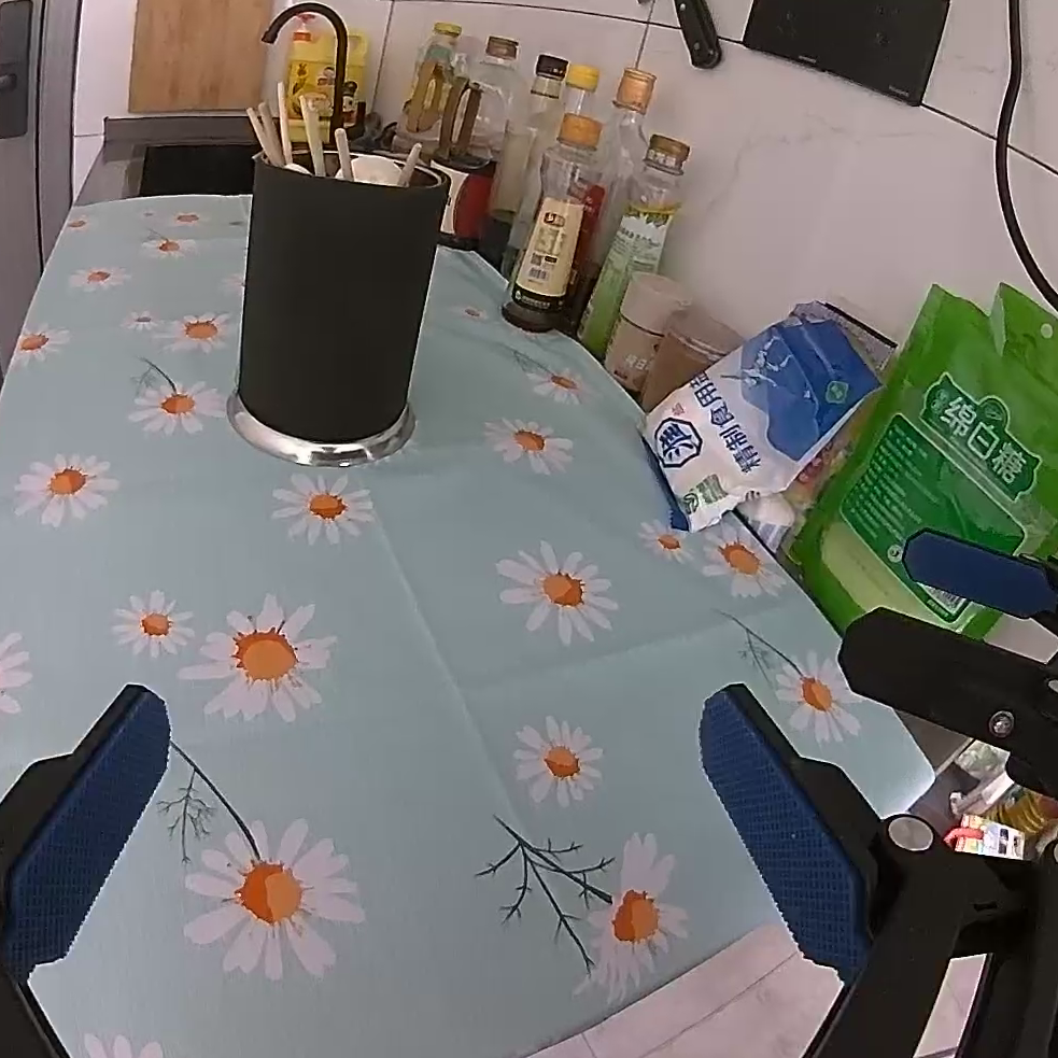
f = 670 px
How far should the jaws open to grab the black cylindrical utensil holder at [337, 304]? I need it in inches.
About 4.0 in.
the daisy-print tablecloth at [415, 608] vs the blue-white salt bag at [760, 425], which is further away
That's the blue-white salt bag.
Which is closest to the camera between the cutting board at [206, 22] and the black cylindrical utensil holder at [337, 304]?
The black cylindrical utensil holder is the nearer one.
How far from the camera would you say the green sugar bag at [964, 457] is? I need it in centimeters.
The green sugar bag at [964, 457] sits about 29.1 cm away.
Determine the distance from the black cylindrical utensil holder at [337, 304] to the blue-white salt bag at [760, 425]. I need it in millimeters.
That's roughly 283 mm.
